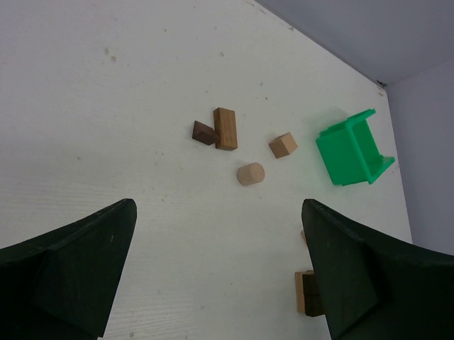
<question>If the small dark block at 204,132 is pushed straight away from the tan cube at 283,144, which way does the small dark block at 204,132 slide in the image, right or left?
a: right b: left</question>
<answer>b: left</answer>
<question>From the camera's view, is the claim 'the small dark block at 204,132 is not right of the tan cube at 283,144' mistaken?
a: yes b: no</question>
<answer>b: no</answer>
<question>To blur out the tower for privacy, which half of the image should I blur, right or left?
a: left b: right</question>
<answer>b: right</answer>
<question>If the tower slides left in the image, does the sideways gap between it and the brown rectangular block at 225,128 get smaller?
a: no b: yes</question>
<answer>b: yes</answer>
